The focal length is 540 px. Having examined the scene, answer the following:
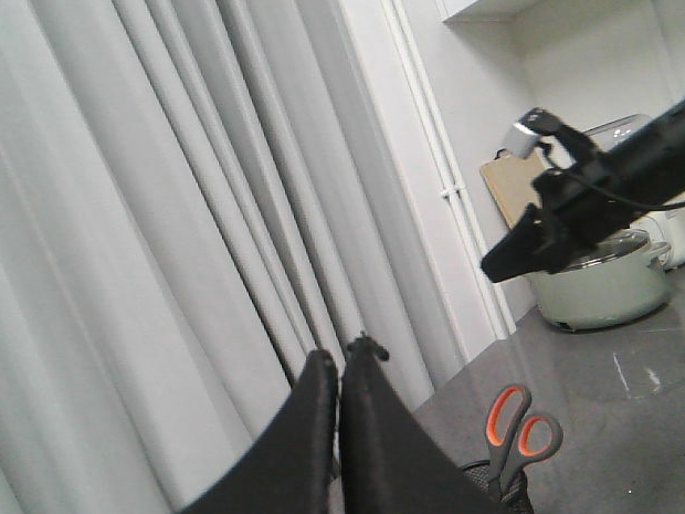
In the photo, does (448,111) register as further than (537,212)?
Yes

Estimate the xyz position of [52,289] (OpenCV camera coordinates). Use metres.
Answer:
(-0.335, 0.037, 0.635)

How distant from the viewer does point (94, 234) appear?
662 millimetres

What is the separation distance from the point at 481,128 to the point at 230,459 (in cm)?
92.6

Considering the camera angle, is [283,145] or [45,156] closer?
[45,156]

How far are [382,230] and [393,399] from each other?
3.181ft

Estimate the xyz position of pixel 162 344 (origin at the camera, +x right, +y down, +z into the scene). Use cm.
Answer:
(-22.5, 10.9, 69.0)

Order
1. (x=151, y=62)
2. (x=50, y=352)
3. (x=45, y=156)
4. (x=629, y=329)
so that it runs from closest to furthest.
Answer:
(x=50, y=352) → (x=45, y=156) → (x=151, y=62) → (x=629, y=329)

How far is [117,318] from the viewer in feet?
2.205

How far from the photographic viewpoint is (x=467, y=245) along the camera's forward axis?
3.892 feet

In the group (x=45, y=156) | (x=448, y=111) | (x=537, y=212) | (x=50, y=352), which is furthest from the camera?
(x=448, y=111)

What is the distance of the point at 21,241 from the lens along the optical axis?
618mm

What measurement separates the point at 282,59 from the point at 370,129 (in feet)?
0.724

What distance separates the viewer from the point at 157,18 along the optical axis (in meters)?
0.792

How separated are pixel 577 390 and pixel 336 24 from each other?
2.531ft

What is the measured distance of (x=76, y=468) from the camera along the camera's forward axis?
60.0cm

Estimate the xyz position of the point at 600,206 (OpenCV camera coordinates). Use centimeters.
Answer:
(18.8, -3.7, 40.0)

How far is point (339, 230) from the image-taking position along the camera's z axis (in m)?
0.982

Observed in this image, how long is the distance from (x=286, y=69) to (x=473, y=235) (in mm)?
535

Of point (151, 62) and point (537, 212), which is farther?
point (151, 62)

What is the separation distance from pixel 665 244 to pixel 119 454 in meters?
1.002

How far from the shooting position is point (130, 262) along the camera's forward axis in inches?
26.66

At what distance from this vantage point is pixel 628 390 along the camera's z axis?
0.810 m
